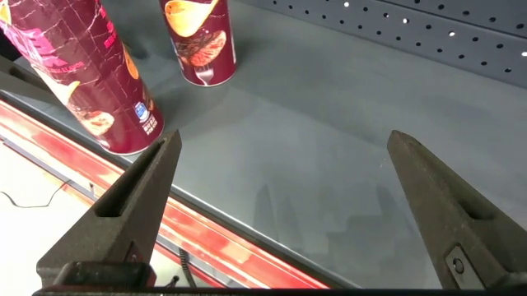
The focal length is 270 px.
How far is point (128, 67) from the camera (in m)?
0.197
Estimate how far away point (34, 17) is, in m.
0.134
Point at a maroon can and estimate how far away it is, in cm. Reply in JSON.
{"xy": [61, 33], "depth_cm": 14.5}
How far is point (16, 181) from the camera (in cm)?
120.7
